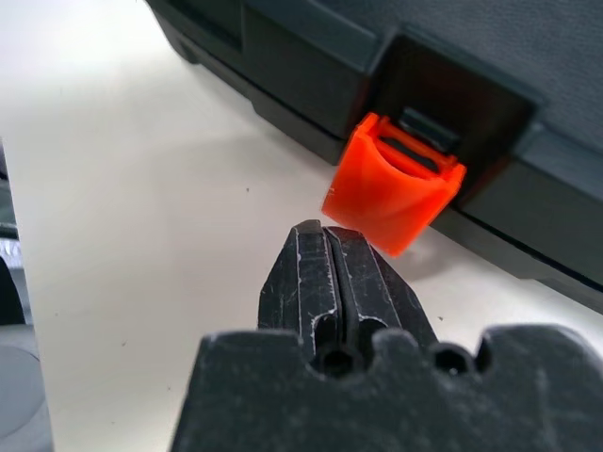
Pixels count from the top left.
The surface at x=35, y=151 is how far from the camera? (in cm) ~14.3 cm
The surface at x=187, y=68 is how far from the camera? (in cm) ~15.3 cm
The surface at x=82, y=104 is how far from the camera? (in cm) ~14.9 cm
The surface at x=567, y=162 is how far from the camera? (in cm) ~7.4 cm
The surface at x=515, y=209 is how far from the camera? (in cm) ~8.7 cm
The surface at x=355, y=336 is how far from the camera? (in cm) ~6.3 cm
